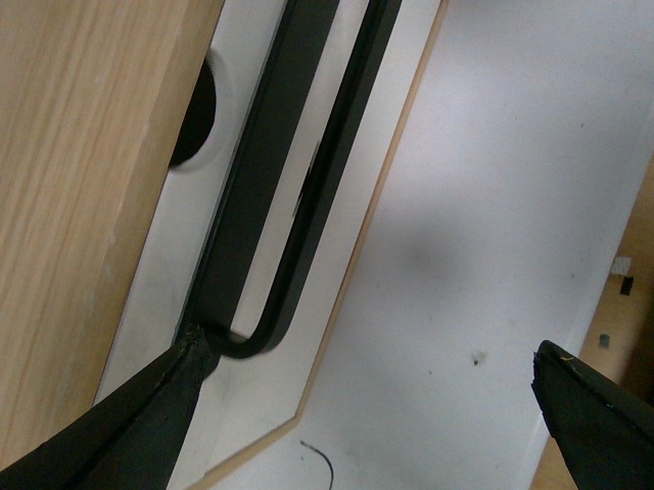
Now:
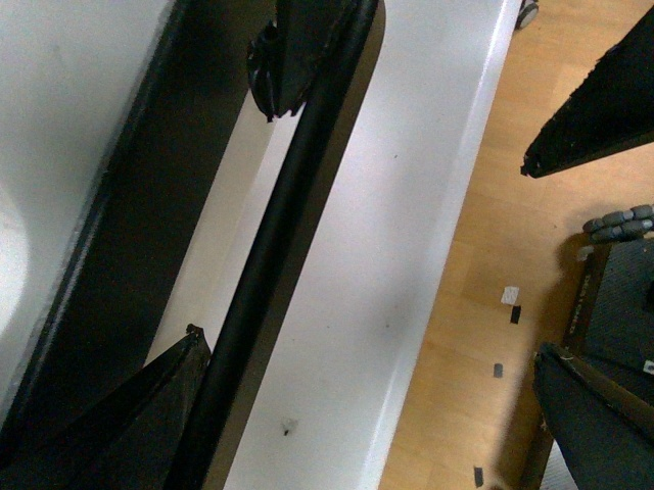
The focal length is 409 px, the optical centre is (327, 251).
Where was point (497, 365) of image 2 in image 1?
[603, 336]
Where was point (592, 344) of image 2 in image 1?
out of view
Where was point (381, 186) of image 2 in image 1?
[569, 150]
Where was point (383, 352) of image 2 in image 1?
[570, 298]
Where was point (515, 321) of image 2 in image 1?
[626, 292]
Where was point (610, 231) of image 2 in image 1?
out of view
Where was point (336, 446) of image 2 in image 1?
[523, 376]
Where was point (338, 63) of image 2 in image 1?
out of view
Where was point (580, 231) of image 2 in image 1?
out of view
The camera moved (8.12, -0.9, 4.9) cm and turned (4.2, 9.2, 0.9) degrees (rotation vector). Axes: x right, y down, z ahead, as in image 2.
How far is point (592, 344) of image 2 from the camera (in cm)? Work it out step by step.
Same point in image 1: out of view, so can't triangulate
Depth ≈ 74.4 cm
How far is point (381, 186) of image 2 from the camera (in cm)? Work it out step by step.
Same point in image 1: (569, 150)
Lens distortion: small
Without the rotation = (569, 150) rotated by (-4.2, -9.2, -0.9) degrees = (483, 185)
Parallax in x = 483 - 381 = 102 px
Pixels from centre = 483 - 327 = 156 px
Depth = (focal length × move right - pixels from centre × move ahead) / parallax = (409 × 8.12 - 156 × 4.9) / 102 = (3321.08 - 764.4) / 102 = 2556.68 / 102 = 25.1 cm
